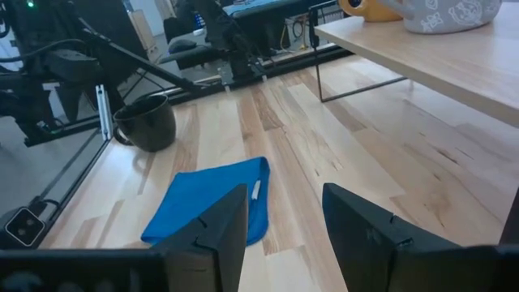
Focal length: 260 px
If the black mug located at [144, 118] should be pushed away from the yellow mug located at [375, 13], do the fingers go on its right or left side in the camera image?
right
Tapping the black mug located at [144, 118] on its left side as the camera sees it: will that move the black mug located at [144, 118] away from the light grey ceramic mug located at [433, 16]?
no
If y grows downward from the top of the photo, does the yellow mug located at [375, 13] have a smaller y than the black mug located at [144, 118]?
yes
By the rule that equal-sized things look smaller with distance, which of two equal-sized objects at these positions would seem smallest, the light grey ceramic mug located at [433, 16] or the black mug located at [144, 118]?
the black mug
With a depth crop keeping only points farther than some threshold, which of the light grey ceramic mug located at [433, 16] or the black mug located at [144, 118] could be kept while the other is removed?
the black mug
